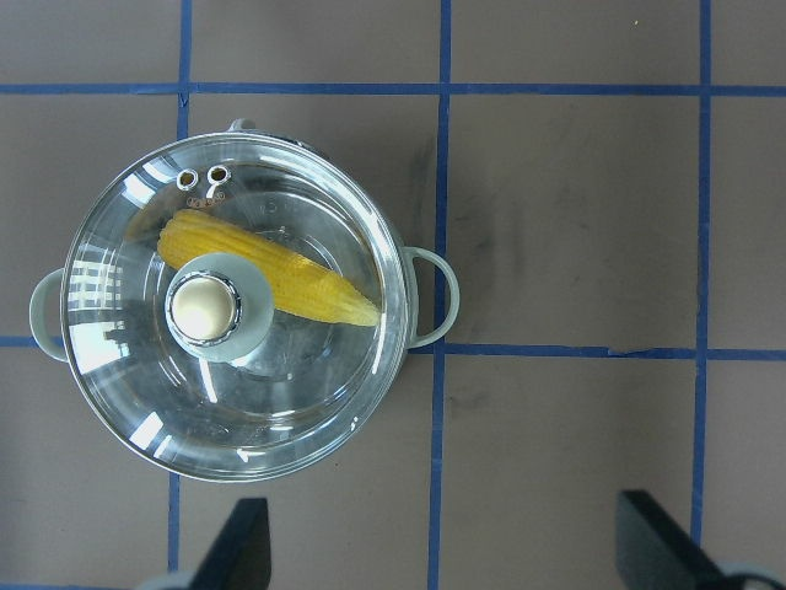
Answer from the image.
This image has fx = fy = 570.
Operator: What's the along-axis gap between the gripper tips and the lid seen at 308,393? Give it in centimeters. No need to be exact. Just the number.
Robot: 32
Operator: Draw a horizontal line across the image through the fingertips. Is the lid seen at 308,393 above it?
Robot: yes
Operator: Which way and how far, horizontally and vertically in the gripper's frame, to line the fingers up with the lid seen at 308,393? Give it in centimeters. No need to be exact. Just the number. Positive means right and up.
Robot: (-9, -5)
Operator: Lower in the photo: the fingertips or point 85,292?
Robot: the fingertips
